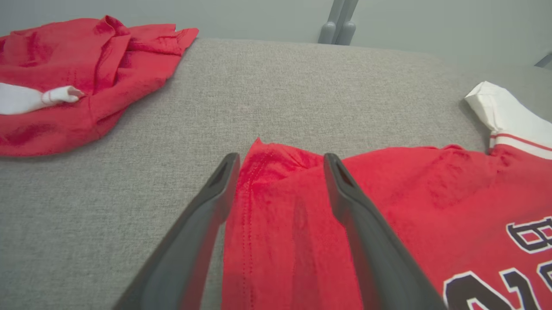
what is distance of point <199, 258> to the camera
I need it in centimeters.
approx. 6.3 centimeters
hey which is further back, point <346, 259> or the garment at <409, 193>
the garment at <409, 193>
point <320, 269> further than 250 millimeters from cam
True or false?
false
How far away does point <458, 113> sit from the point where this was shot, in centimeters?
approx. 22.1 centimeters
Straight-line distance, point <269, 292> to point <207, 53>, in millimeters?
approx. 237 millimeters
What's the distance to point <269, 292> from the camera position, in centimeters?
approx. 11.6 centimeters
